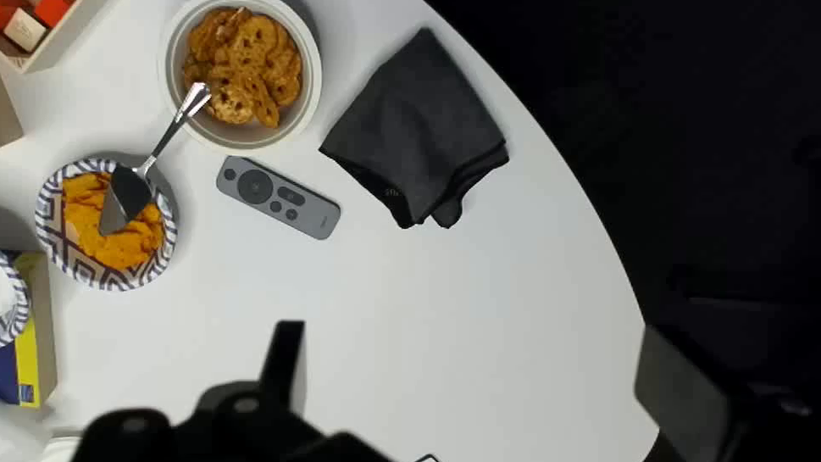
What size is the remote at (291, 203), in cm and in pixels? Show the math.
Physical size ≈ 13.8 cm
Endpoints: (221, 169), (335, 224)
Size in pixels = sqrt((335 - 221)^2 + (224 - 169)^2) = 127 px
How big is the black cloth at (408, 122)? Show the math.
Physical size ≈ 15.6 cm
Endpoints: (367, 83), (474, 184)
Size in pixels = sqrt((474 - 367)^2 + (184 - 83)^2) = 147 px
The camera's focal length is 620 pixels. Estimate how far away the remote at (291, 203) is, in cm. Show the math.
Depth = focal length * physical size / size in pixels = 620 * 13.8 / 127 = 67.4 cm
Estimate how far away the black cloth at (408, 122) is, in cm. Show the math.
Depth = focal length * physical size / size in pixels = 620 * 15.6 / 147 = 65.8 cm
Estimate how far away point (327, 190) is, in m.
0.690
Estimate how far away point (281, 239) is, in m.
0.713
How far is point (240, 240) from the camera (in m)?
0.713
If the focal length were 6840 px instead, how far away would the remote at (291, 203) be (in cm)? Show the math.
Depth = focal length * physical size / size in pixels = 6840 * 13.8 / 127 = 743.2 cm
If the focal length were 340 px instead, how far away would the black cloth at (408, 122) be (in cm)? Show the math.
Depth = focal length * physical size / size in pixels = 340 * 15.6 / 147 = 36.1 cm
